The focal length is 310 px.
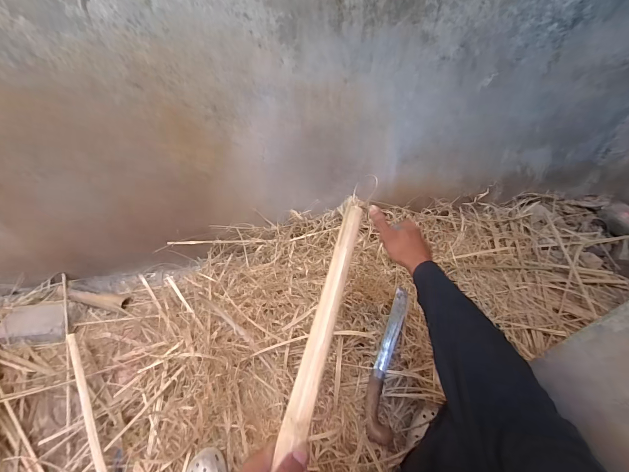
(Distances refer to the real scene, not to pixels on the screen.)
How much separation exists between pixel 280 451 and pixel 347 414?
0.426 m

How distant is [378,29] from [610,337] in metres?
0.610

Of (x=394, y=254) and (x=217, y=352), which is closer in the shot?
(x=394, y=254)

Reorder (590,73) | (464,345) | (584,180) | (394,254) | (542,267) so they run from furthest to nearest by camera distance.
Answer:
(584,180)
(542,267)
(590,73)
(394,254)
(464,345)

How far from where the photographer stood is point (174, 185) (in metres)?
0.845

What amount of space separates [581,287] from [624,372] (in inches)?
28.88

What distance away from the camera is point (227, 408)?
0.774 metres

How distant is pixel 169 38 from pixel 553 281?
3.733 ft

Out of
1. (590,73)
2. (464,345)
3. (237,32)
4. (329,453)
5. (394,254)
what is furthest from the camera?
(590,73)

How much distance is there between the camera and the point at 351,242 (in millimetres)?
510

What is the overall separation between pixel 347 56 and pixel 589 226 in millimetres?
953

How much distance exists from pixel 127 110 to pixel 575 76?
3.331 feet

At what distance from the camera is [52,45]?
55.1 centimetres

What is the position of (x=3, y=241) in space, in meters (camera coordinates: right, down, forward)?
(-0.911, 0.015, 0.915)

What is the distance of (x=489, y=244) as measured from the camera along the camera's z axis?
38.74 inches

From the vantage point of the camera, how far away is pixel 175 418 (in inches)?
29.29

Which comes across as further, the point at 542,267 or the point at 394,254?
the point at 542,267

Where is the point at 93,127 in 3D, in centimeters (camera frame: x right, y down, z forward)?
(-47.7, -23.3, 67.4)

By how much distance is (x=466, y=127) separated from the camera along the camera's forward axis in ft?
2.699

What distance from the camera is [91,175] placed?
2.506 ft

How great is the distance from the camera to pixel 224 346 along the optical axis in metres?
0.832

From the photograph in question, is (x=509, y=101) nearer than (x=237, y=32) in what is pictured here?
No

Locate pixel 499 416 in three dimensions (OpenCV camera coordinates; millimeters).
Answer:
(197, 192, 332)
